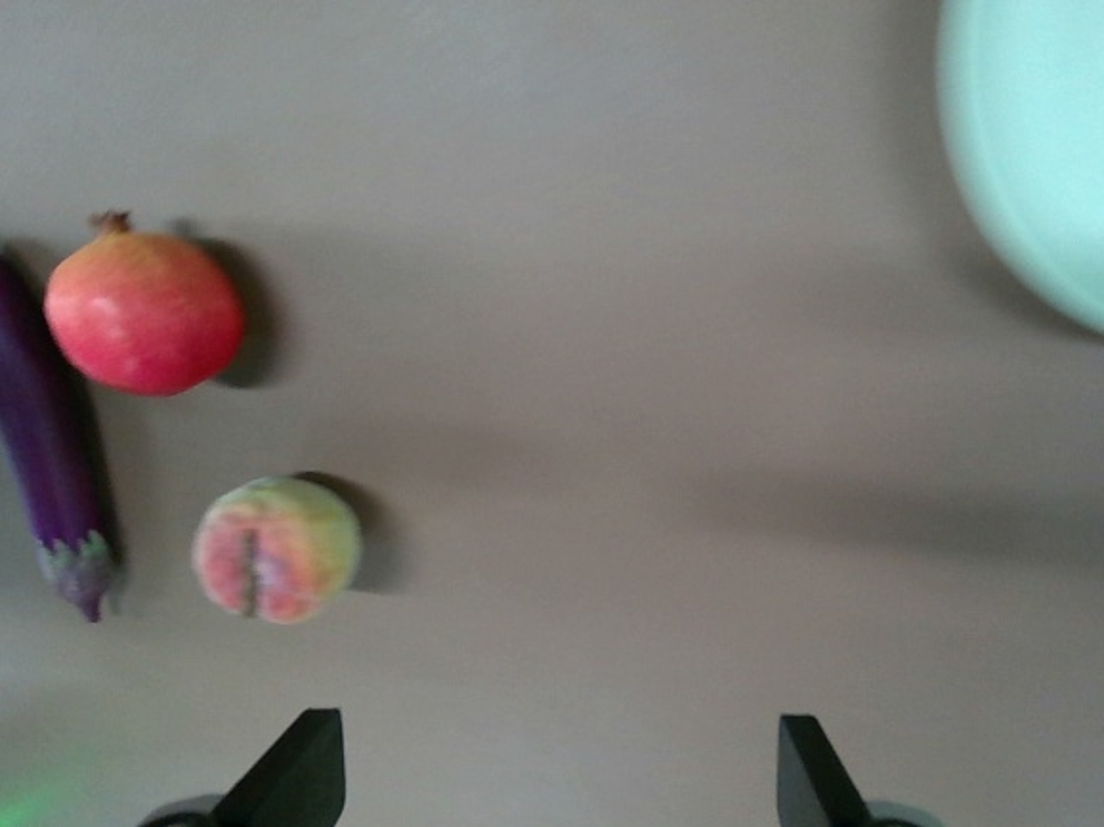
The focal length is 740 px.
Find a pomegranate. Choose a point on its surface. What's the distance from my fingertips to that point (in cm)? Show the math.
Where the fingertips would meet: at (567, 730), depth ≈ 16.4 cm
Pomegranate: at (146, 312), depth ≈ 33.1 cm
Forward = object depth − fingertip depth = 33.1 − 16.4 = 16.7 cm
Right of the fingertips ≈ -20.2 cm
Down from the fingertips ≈ -12.7 cm
Total distance = √(forward² + right² + down²) = √(16.7² + (-20.2)² + (-12.7)²) = 29.1 cm
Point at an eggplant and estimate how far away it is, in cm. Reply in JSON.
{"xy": [56, 461], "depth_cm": 42.8}
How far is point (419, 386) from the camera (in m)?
0.378
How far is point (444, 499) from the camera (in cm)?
40.1
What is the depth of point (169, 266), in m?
0.338
